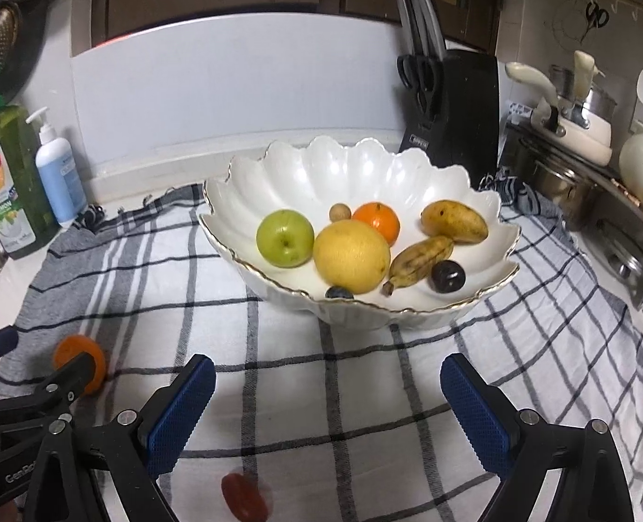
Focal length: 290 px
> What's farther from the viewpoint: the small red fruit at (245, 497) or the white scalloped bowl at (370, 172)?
white scalloped bowl
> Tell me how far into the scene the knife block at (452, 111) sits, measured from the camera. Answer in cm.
31.6
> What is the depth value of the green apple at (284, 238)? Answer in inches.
8.9
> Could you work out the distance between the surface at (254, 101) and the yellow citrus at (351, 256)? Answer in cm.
30.0
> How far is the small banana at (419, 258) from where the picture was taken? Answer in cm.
22.8
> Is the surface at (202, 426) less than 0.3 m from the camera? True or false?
true
